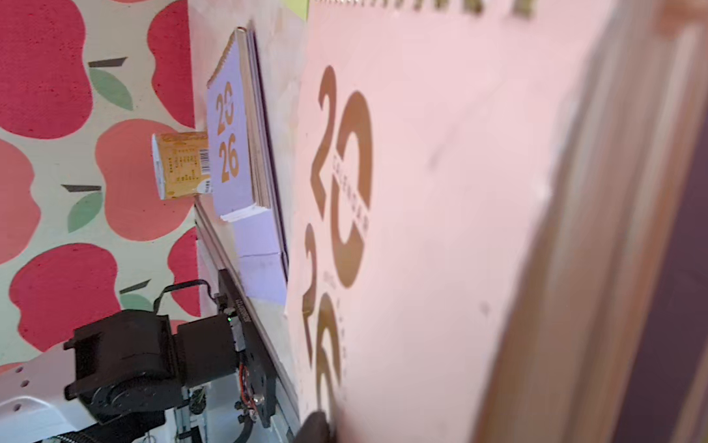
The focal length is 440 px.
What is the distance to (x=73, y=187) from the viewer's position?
0.692 metres

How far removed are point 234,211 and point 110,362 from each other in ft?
0.525

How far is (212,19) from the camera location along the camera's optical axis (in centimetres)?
48.5

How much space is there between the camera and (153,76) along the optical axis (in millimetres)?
681

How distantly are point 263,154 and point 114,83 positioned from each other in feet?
1.432

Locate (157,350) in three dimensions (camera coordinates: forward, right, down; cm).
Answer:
(44.7, -18.1, 11.1)

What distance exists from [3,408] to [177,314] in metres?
0.447

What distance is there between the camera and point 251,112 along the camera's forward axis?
1.150 ft

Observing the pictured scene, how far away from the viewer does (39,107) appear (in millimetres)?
635

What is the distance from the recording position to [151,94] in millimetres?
689

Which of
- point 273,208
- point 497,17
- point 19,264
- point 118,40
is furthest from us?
point 19,264

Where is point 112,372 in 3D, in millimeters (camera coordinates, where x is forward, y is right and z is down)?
(409, -202, 118)

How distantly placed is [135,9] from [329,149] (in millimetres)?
646

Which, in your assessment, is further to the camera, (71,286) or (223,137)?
(71,286)

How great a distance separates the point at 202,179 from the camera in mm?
549

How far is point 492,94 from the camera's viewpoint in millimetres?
49

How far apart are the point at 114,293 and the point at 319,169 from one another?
75.6 cm

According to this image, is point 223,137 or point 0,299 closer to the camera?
point 223,137

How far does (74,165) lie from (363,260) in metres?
0.719

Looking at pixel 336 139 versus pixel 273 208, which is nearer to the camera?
pixel 336 139

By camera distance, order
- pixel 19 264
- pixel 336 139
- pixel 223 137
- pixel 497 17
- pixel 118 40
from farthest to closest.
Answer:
pixel 19 264 → pixel 118 40 → pixel 223 137 → pixel 336 139 → pixel 497 17

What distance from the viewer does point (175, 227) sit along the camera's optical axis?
0.786 m

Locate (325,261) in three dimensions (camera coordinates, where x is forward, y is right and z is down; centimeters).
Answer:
(12.2, -0.7, 1.0)
